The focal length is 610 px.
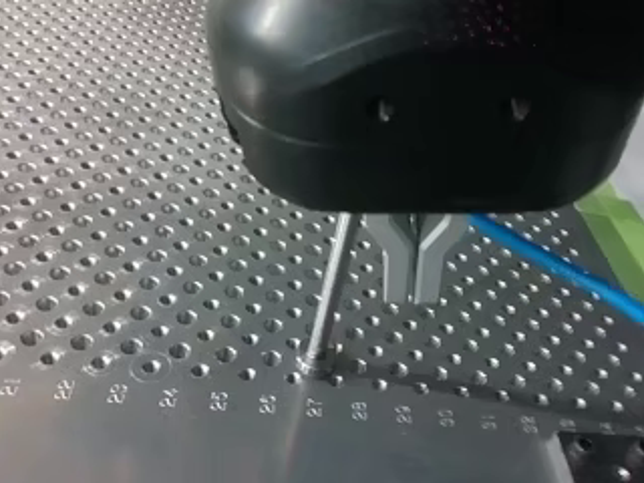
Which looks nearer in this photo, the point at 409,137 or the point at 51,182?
the point at 409,137

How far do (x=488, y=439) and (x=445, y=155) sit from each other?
21.2cm

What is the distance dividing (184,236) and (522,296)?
0.19 m

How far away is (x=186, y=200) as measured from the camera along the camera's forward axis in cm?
36.0

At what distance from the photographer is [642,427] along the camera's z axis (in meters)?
0.28

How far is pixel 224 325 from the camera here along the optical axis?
0.958 ft

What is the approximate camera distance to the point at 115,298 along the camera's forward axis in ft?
0.96

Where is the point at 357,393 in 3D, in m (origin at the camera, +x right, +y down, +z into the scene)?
(0.016, 0.068, 0.271)

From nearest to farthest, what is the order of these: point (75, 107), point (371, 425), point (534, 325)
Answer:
point (371, 425) → point (534, 325) → point (75, 107)

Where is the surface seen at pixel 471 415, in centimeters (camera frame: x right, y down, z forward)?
(6.8, 7.9, 27.2)

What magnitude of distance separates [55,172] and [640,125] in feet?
1.74

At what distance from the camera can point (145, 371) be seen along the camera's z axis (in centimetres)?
26.3

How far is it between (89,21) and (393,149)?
501 millimetres

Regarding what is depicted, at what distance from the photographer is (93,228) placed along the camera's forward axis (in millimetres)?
326

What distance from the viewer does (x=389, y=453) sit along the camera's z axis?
0.818 ft

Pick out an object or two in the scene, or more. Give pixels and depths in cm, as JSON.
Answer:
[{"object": "upright post", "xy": [327, 292], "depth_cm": 24.9}]

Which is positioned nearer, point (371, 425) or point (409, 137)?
point (409, 137)

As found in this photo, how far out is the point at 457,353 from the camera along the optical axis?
30.0cm
